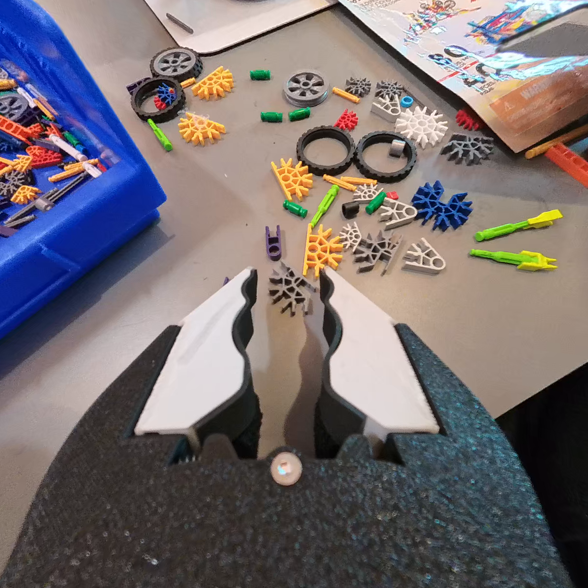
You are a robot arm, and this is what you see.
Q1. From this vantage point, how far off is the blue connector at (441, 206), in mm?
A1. 178 mm

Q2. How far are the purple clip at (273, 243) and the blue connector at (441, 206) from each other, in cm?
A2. 11.4 cm

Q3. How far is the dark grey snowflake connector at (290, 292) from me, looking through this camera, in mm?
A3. 165 mm

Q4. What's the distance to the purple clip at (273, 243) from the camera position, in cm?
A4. 17.9 cm

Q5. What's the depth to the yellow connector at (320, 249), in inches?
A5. 6.7 in

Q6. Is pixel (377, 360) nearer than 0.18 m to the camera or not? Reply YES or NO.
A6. YES

